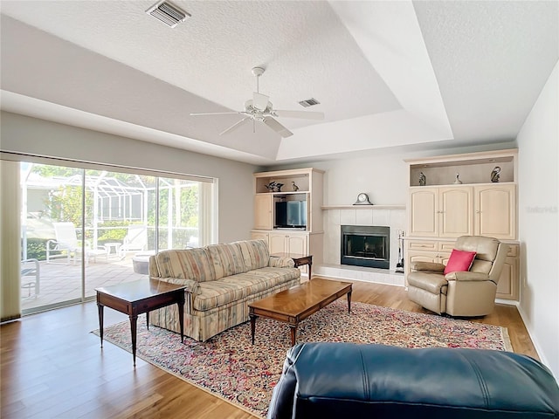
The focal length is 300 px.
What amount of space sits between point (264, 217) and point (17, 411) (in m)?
5.41

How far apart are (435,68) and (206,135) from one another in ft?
11.5

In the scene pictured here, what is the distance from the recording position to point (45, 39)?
104 inches

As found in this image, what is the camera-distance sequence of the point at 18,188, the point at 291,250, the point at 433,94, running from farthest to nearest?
the point at 291,250 → the point at 18,188 → the point at 433,94

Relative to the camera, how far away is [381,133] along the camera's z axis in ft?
16.6

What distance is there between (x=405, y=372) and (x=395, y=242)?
559cm

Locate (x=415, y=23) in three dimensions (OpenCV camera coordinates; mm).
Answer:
(794, -1090, 1763)

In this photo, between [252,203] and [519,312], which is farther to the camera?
[252,203]

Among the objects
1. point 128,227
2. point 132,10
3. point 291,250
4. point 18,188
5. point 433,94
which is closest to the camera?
point 132,10

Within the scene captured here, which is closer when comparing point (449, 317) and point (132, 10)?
point (132, 10)

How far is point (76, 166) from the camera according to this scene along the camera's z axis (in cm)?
419

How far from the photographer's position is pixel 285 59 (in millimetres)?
3018

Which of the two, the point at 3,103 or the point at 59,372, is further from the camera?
the point at 3,103

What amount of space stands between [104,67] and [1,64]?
2.64 ft

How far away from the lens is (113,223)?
4879mm

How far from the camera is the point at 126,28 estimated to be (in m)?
2.52

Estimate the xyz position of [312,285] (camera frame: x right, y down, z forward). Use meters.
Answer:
(0.42, 0.97, 3.89)

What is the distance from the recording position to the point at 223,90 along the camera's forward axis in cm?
379

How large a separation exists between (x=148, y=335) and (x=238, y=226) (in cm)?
375

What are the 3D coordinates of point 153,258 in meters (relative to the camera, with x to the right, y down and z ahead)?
(-1.46, 0.57, 3.48)

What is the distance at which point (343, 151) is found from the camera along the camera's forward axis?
18.7 ft

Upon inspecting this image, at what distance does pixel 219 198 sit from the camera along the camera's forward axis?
634 centimetres

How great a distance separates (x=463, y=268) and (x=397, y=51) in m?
3.05
